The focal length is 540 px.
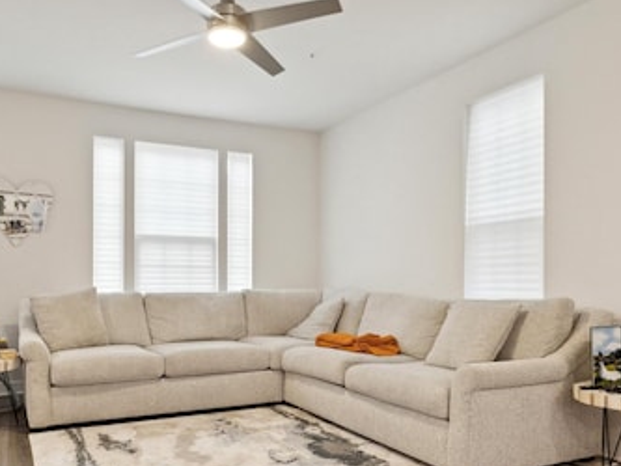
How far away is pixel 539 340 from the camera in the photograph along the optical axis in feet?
10.8

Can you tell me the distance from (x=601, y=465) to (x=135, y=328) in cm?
349

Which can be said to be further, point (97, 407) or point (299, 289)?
point (299, 289)

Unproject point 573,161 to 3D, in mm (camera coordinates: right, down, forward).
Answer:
(1657, -432, 3750)

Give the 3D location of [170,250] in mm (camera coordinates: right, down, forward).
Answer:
(-1441, 195, 5440)

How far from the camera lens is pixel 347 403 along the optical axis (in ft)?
11.8

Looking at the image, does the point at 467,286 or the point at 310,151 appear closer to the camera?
the point at 467,286

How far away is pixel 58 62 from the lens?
4.23 meters

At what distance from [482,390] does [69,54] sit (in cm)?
368

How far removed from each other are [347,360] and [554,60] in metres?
2.40

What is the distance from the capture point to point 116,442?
323 cm

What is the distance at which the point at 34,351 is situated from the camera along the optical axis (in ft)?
11.4

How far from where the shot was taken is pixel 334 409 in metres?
3.72

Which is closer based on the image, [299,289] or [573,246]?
[573,246]

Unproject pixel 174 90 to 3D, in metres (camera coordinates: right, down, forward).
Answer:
(-1.23, -1.25, 4.91)

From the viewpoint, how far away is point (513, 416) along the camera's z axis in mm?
2902

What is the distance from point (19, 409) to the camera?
156 inches

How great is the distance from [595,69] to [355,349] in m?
2.37

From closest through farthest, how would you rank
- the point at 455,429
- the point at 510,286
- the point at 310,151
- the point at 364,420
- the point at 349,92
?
1. the point at 455,429
2. the point at 364,420
3. the point at 510,286
4. the point at 349,92
5. the point at 310,151

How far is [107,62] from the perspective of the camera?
14.0 feet

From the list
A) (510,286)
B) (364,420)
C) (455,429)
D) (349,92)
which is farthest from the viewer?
(349,92)

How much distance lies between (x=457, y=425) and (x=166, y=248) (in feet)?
11.6

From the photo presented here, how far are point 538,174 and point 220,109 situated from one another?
299 cm
